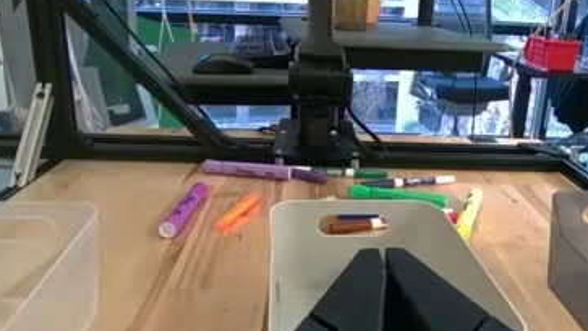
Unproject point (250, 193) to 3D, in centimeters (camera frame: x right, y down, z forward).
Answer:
(-5.2, 3.5, 65.3)

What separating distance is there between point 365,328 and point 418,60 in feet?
3.930

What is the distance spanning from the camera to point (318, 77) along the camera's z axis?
2.352 ft

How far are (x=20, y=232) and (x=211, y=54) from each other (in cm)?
78.6

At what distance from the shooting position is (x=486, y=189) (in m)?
0.694

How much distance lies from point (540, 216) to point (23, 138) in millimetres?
662

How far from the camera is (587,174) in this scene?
703 millimetres

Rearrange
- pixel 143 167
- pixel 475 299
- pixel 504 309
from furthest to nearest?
pixel 143 167 → pixel 475 299 → pixel 504 309

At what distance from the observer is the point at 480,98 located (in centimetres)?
300.9

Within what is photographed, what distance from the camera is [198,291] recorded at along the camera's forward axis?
0.450 metres

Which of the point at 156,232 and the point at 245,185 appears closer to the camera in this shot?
the point at 156,232

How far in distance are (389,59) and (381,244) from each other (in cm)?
84.2

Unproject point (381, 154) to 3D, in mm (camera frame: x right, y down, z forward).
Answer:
(133, -16, 784)

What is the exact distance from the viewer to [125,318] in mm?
412

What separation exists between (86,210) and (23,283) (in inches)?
4.00

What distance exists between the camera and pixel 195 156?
78.0 centimetres

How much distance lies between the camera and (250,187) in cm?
68.8

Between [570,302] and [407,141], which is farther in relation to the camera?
[407,141]

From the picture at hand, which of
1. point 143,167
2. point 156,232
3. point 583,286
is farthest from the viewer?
point 143,167

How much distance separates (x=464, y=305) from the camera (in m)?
0.075

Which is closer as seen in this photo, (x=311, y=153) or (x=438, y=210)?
(x=438, y=210)

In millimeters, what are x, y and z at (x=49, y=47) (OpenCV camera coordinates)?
(-326, -157, 732)

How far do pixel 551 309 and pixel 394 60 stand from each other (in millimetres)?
862
